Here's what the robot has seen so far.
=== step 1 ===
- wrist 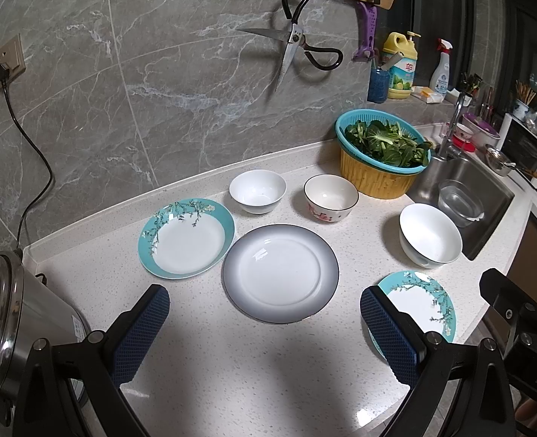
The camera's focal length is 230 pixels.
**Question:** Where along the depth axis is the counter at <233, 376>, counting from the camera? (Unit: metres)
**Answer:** 0.300

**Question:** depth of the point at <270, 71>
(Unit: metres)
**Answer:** 0.449

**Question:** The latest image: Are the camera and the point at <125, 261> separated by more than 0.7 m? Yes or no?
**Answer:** no

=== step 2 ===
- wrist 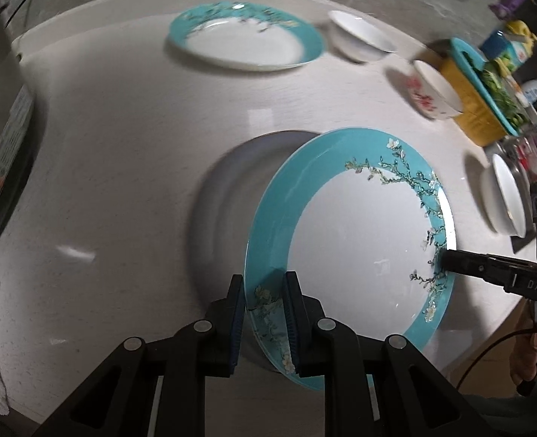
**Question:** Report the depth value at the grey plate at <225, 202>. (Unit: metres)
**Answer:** 0.217

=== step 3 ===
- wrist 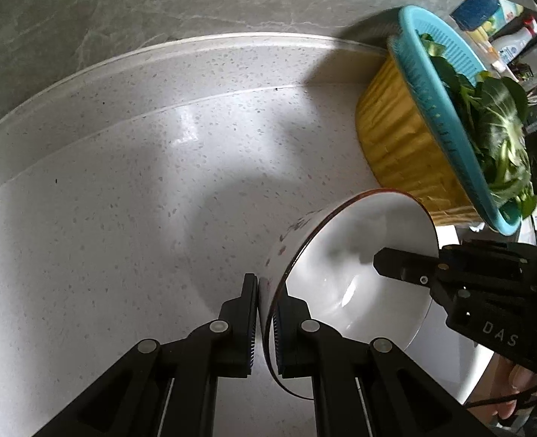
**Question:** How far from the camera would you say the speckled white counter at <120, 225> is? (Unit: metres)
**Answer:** 0.166

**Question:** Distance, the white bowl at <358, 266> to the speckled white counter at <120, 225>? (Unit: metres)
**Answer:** 0.196

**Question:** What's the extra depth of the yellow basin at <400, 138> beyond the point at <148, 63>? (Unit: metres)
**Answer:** 0.070

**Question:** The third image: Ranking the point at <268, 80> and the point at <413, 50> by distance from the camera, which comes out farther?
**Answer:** point at <268, 80>

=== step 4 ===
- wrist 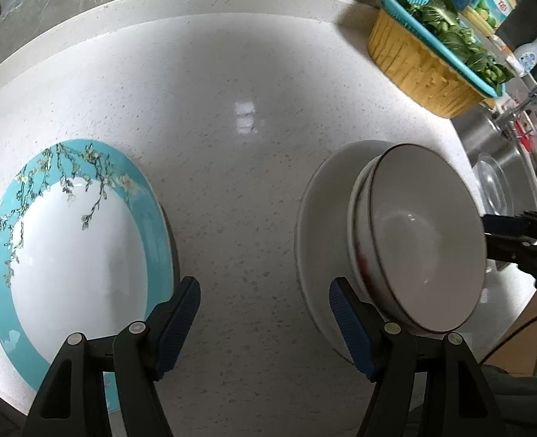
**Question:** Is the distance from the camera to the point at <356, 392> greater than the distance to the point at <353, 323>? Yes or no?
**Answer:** yes

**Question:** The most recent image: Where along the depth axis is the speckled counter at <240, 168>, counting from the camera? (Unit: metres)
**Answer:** 0.202

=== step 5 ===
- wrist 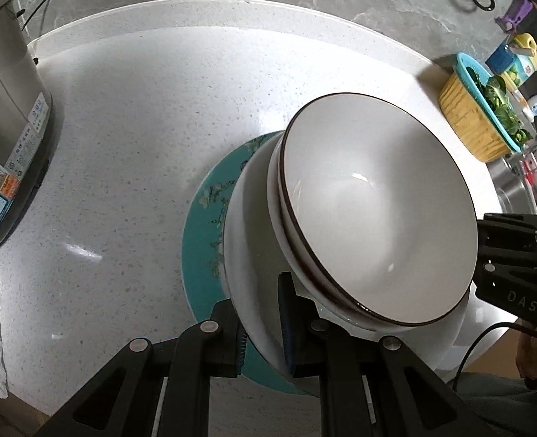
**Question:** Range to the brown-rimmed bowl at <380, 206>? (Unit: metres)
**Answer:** 0.142

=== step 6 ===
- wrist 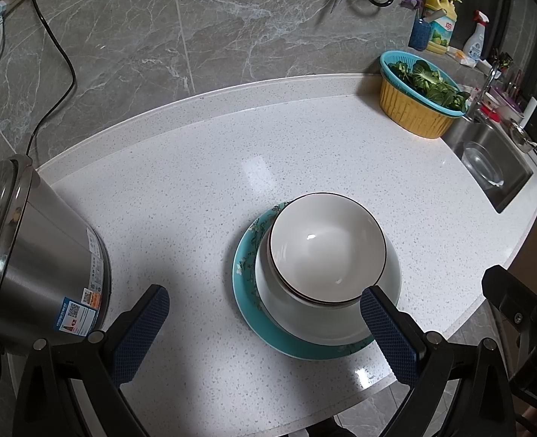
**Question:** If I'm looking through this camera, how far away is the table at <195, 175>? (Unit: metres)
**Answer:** 0.413

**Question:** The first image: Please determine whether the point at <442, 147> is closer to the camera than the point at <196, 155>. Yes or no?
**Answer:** no

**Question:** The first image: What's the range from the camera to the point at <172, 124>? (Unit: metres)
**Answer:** 0.440

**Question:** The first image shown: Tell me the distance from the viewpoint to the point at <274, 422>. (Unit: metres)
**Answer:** 0.246

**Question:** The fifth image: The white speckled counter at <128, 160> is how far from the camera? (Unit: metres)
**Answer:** 0.200

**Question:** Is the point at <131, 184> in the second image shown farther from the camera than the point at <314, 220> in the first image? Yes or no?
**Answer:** no

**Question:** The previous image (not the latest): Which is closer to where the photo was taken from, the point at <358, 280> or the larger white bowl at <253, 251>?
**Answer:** larger white bowl at <253, 251>

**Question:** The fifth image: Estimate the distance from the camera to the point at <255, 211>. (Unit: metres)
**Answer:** 0.108

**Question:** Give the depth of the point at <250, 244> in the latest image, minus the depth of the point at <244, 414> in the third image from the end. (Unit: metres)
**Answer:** 0.161

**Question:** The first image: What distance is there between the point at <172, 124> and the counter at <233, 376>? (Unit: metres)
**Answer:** 0.490

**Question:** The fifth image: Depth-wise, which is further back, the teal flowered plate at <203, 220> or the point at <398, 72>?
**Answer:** point at <398, 72>

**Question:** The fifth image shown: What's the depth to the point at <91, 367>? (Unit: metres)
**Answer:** 0.129

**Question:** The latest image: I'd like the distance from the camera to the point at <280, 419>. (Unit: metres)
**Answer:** 0.219

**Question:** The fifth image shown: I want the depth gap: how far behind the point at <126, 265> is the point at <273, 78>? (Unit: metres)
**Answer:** 0.114

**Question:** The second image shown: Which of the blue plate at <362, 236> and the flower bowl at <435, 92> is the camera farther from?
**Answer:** flower bowl

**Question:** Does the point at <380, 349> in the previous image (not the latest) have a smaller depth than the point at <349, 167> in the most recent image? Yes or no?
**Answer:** yes

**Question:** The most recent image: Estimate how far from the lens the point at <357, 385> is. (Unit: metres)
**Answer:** 0.240

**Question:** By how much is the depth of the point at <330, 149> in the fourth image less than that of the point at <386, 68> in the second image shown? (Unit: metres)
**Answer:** 0.157

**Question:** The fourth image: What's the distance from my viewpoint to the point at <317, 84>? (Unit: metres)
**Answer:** 0.257

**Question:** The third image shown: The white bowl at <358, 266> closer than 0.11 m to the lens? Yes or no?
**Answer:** no

